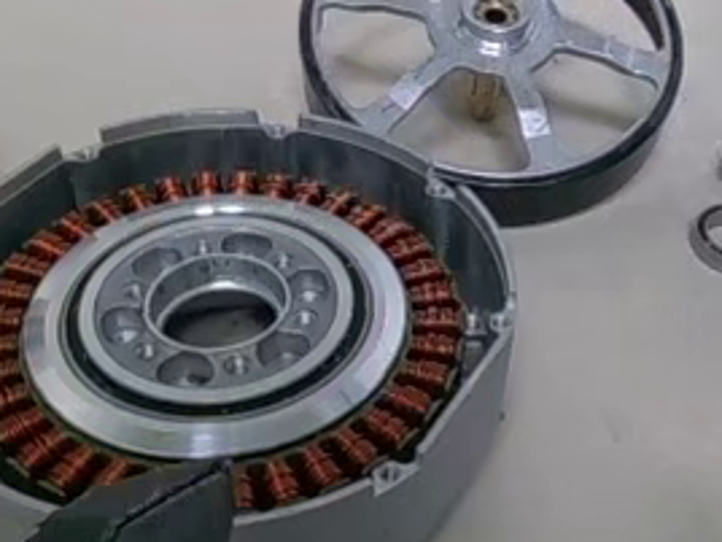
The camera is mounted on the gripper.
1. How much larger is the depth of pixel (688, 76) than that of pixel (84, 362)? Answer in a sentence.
The front-to-back separation from pixel (84, 362) back to pixel (688, 76) is 9.1 cm.
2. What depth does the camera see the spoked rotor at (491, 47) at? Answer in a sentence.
The distance from the camera to the spoked rotor at (491, 47) is 21.0 cm.
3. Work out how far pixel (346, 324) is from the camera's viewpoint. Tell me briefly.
The scene depth at pixel (346, 324) is 15.5 cm.
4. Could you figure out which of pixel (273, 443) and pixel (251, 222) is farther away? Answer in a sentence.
From the camera's viewpoint, the farther of pixel (273, 443) and pixel (251, 222) is pixel (251, 222).
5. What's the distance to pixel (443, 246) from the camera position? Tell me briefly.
The camera sees pixel (443, 246) at a depth of 17.7 cm.
